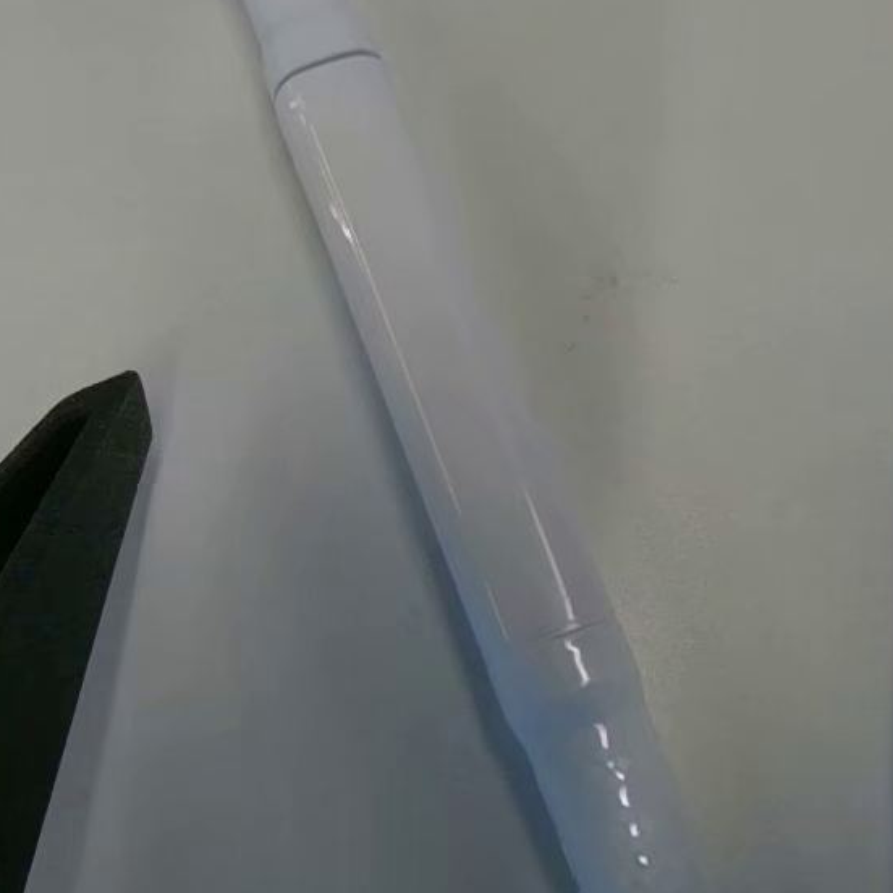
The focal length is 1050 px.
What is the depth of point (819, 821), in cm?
12.9
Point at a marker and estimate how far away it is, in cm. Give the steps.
Pixel: (531, 592)
Endpoints: (405, 455), (525, 408)
Span in pixels = √((525 − 405)² + (455 − 408)²) = 129 px
Real span ≈ 1.6 cm
Distance from the camera = focal length × real span / span in pixels = 1050 × 1.6 / 129 = 13.0 cm
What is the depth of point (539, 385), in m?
0.147
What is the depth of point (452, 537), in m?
0.126
